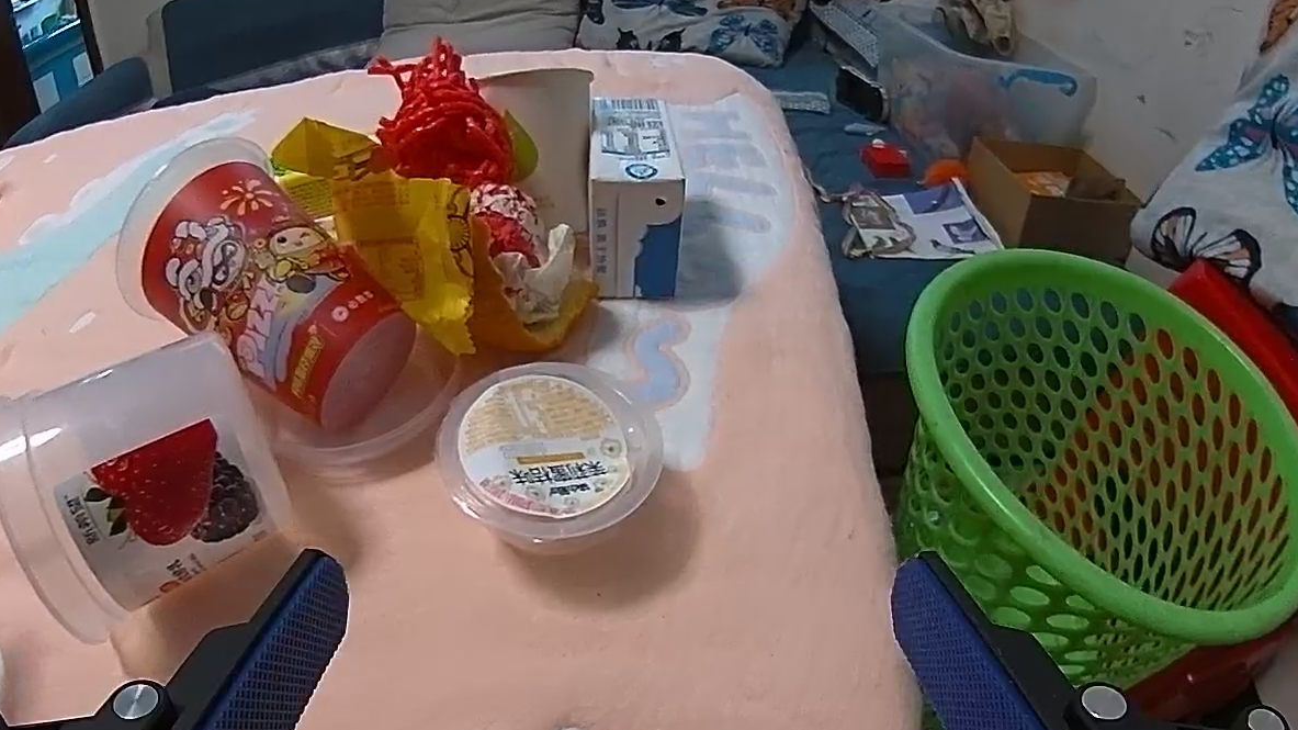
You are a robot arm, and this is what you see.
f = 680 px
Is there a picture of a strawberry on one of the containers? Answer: Yes, there is.
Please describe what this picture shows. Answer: Two gripper jaws face a table with a pale pink cover holding empty containers, wrappers and a small carton, with a perforated green basket standing to the right.
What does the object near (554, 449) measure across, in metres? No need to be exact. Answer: 0.07
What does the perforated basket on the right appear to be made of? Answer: Plastic
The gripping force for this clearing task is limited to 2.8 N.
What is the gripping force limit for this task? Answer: The gripping force is limited to 2.8 N.
